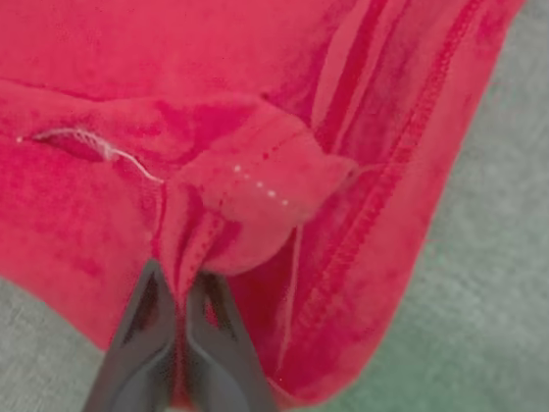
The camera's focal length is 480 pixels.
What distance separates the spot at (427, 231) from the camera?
5.5 inches
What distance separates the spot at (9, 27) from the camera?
5.1 inches
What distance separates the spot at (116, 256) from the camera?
4.8 inches
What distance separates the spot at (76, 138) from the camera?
4.9 inches
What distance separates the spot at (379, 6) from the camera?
5.1 inches
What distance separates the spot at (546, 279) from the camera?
5.6 inches
